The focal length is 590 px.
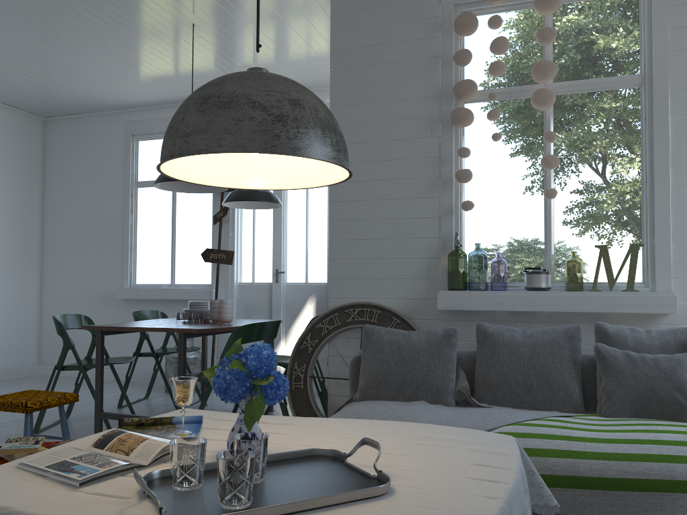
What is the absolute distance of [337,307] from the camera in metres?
4.47

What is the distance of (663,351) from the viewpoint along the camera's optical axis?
11.0 ft

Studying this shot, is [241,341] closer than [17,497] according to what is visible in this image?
No

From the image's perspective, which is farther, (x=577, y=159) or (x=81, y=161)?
(x=81, y=161)

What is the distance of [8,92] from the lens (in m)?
7.47

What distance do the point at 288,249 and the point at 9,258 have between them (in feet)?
12.7

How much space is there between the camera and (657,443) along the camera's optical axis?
273cm

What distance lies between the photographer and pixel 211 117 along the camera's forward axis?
160 cm

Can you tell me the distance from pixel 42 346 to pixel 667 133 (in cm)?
809

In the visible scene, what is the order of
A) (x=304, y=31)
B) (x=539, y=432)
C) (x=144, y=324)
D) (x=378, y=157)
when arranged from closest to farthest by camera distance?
(x=539, y=432)
(x=378, y=157)
(x=144, y=324)
(x=304, y=31)

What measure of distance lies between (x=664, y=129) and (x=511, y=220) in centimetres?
111

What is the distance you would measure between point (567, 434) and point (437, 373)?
0.92 meters

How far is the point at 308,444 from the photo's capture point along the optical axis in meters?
1.98

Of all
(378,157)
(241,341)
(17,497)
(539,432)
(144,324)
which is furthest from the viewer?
(144,324)

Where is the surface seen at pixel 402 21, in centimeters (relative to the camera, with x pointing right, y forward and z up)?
(44, 445, 185)

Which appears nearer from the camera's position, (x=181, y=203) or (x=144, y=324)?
(x=144, y=324)

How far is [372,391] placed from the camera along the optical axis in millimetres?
3707

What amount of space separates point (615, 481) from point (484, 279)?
8.49 metres

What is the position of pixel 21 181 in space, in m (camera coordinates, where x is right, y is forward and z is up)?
(-4.43, 8.18, 1.20)

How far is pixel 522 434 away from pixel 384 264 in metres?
1.84

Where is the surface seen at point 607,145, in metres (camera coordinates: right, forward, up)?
(1.79, 4.03, 0.83)

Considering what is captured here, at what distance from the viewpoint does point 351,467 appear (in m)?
1.70

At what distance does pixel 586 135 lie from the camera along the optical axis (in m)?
4.08
